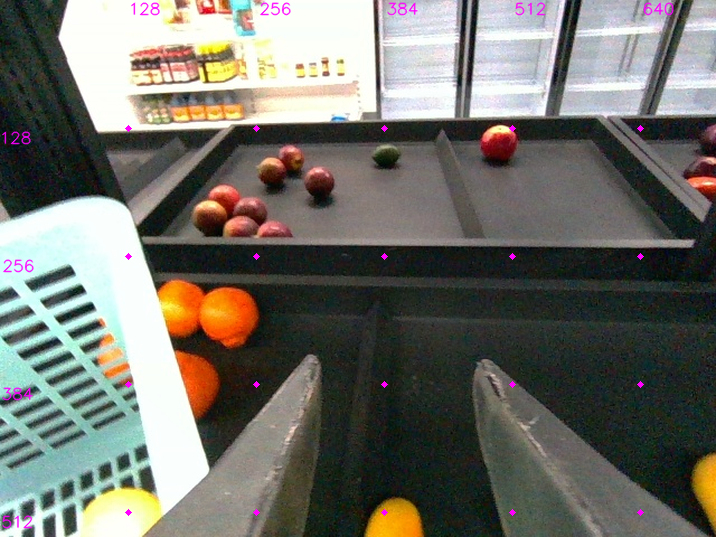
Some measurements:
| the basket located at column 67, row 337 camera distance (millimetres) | 301 |
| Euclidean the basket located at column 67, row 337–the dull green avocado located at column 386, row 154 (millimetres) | 1055 |
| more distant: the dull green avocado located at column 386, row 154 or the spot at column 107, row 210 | dull green avocado located at column 386, row 154 |
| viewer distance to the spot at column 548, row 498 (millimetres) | 62 |
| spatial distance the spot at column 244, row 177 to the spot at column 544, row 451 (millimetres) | 1225 |
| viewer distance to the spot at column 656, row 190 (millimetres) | 951 |
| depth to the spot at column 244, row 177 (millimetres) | 1212 |
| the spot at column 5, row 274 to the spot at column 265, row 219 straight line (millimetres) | 776 |
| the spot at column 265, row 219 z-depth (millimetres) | 1024 |
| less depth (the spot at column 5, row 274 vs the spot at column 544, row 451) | spot at column 544, row 451 |
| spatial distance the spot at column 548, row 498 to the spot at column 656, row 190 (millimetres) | 1101 |
